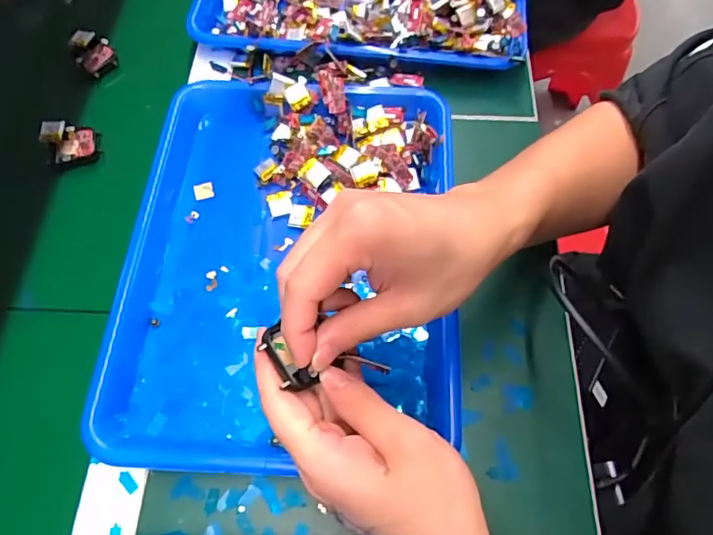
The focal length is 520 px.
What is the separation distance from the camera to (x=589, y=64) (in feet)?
3.286

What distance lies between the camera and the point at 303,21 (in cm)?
49.7

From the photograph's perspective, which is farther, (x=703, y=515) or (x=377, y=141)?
(x=377, y=141)

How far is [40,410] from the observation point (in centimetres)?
63.3

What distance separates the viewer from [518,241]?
0.279 metres

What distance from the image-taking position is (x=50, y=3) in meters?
1.123

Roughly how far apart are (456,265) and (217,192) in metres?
0.264

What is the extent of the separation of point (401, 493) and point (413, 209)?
0.129 meters

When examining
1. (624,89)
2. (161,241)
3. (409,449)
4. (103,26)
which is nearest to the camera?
(409,449)

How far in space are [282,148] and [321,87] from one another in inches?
2.58

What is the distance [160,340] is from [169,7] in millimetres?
439

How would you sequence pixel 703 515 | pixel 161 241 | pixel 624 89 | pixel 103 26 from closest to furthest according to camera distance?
pixel 703 515 → pixel 624 89 → pixel 161 241 → pixel 103 26

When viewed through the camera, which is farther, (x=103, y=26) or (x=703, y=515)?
(x=103, y=26)

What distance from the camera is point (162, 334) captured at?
1.274 ft

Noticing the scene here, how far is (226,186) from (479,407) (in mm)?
276

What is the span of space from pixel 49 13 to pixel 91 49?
81.2 centimetres

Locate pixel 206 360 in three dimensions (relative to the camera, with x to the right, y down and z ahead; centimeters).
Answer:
(-11.0, 6.8, 37.9)

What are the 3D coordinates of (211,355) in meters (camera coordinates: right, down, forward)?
(-0.107, 0.065, 0.381)

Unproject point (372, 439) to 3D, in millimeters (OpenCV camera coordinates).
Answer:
(7, 81, 243)

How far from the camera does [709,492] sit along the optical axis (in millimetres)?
311

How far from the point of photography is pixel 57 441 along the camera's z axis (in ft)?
2.062

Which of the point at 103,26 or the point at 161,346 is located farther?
the point at 103,26

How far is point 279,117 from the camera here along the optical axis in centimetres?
47.5
